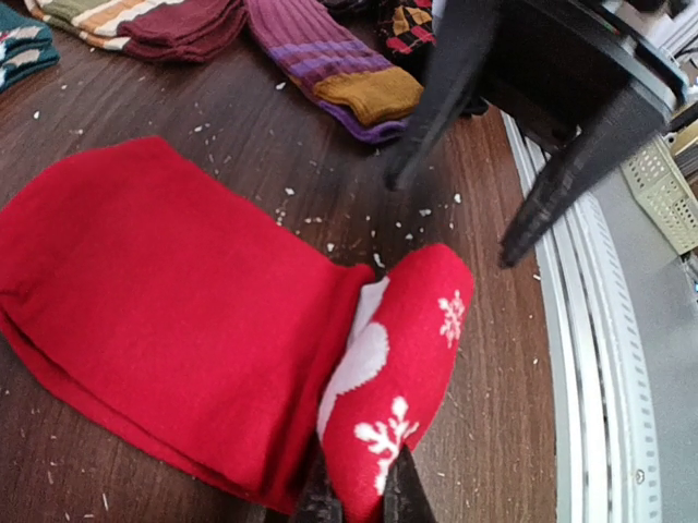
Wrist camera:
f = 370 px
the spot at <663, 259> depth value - 401 mm
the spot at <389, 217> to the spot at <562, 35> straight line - 107 mm
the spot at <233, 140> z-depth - 145 mm
